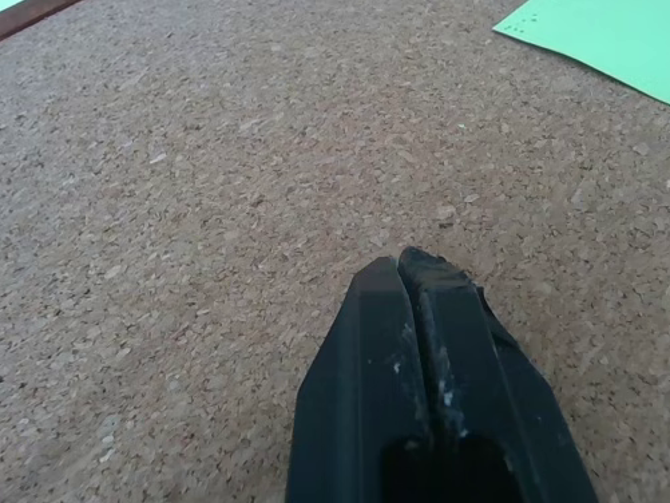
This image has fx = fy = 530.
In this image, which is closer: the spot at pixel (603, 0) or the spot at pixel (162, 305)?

the spot at pixel (162, 305)

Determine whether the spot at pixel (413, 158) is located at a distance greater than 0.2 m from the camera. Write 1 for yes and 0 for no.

0

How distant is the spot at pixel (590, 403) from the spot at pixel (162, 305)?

around 0.084 m

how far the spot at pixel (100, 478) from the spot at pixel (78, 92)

around 0.122 m

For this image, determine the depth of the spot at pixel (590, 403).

around 0.087 m

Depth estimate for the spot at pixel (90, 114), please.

around 0.158 m

